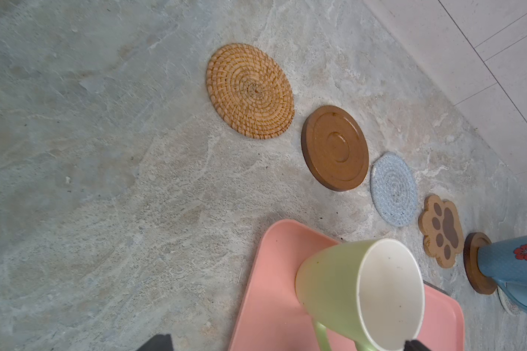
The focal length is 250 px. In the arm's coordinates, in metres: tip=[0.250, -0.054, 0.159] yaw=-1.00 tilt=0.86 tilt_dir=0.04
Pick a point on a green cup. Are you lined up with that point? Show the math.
Green cup: at (349, 287)
Where the gripper would land, going straight down: (196, 305)
Error right in the image ≈ 0.089 m
Error up in the image ≈ 0.015 m
Image right, in the arm's axes = (cos(yaw), sin(yaw)) = (cos(-1.00), sin(-1.00)) = (0.540, -0.841)
Image up, in the arm's axes = (-sin(yaw), cos(yaw)) = (0.841, 0.540)
Move = error right * image right + error up * image up = 0.089 * (0.540, -0.841) + 0.015 * (0.841, 0.540) = (0.061, -0.067) m
Target = tip + move = (0.250, -0.054) + (0.061, -0.067) = (0.311, -0.121) m
Distance to move = sqrt(0.061^2 + (-0.067)^2) = 0.091 m
Lined up (within 0.02 m)? 0.091 >= 0.02, so no
